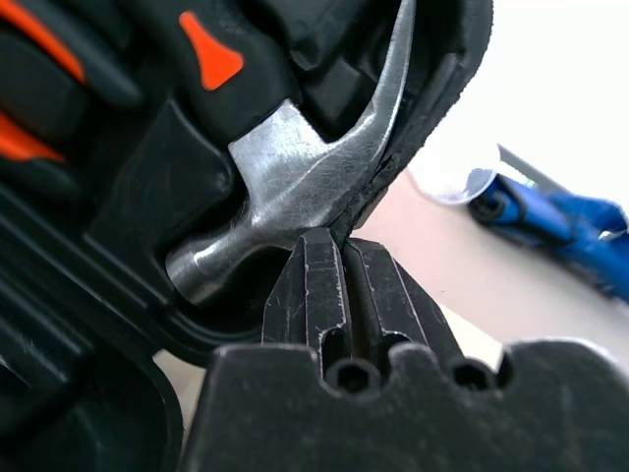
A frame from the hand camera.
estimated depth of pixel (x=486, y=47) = 11.4 cm.
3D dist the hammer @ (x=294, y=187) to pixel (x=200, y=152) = 3.7 cm.
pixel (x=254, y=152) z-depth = 12.7 cm.
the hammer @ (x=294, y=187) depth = 12.2 cm.
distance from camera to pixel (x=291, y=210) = 12.2 cm.
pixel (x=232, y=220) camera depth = 13.6 cm.
